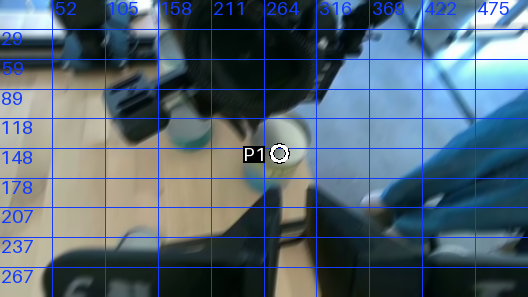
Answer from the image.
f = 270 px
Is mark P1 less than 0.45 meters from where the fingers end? Yes.
